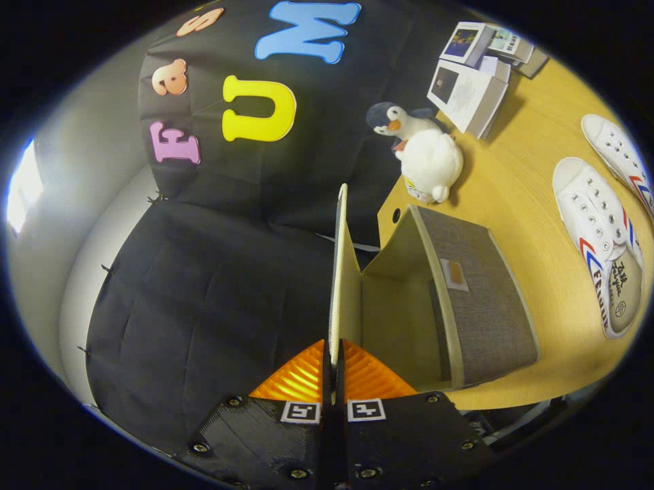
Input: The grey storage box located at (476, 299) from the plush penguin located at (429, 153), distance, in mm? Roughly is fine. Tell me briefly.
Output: About 346 mm, straight-line.
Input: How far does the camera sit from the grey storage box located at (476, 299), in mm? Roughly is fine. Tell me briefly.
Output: Approximately 183 mm.
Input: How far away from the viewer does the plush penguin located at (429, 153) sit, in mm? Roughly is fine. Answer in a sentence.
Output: I'd say 384 mm.
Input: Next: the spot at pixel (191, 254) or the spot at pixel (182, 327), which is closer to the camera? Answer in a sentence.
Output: The spot at pixel (182, 327) is closer.
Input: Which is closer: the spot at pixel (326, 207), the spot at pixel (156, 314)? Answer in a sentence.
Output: The spot at pixel (156, 314) is in front.
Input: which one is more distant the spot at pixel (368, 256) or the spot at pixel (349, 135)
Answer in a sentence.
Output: I'd go with the spot at pixel (368, 256).
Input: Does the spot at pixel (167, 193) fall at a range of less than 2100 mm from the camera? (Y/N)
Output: Y
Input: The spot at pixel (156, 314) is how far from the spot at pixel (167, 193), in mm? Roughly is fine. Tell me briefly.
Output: ~827 mm
